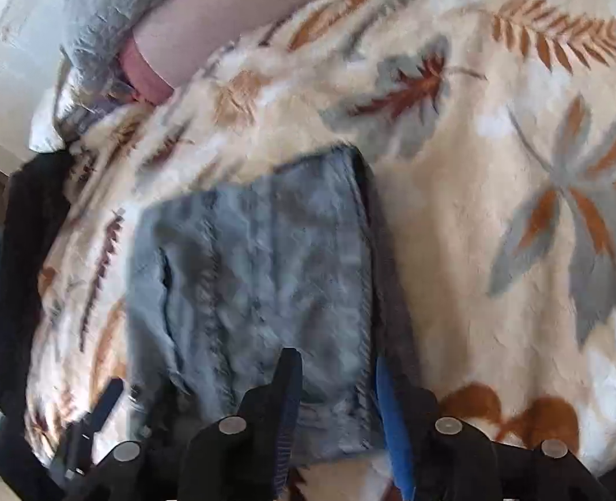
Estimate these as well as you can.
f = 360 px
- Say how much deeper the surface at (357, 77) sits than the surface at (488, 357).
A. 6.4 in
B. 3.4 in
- A
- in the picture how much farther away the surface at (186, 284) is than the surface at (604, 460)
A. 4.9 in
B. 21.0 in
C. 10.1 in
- A
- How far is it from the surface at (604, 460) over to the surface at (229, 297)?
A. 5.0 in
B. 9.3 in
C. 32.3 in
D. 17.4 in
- B
